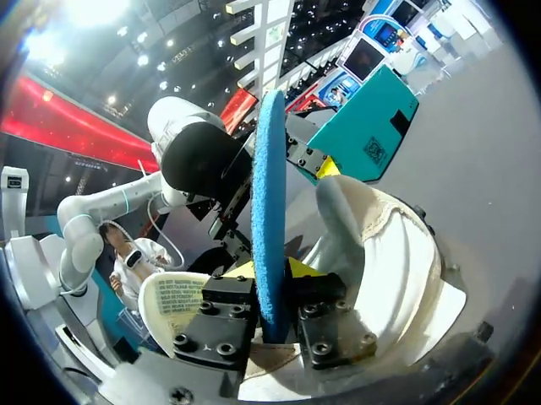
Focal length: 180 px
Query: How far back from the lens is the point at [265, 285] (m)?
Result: 0.07
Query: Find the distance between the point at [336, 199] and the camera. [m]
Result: 0.09
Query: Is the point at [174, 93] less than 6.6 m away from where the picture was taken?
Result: Yep.
